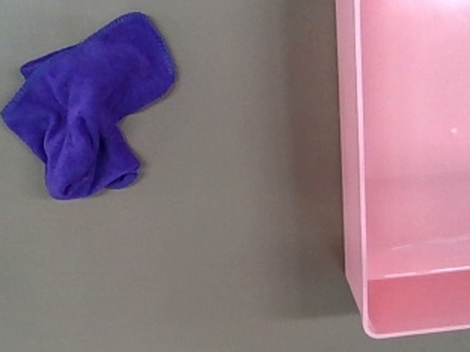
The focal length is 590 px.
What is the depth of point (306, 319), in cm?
62.6
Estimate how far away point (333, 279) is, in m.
0.613
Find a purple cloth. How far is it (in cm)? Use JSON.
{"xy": [77, 92], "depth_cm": 51.9}
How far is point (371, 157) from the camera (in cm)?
57.7
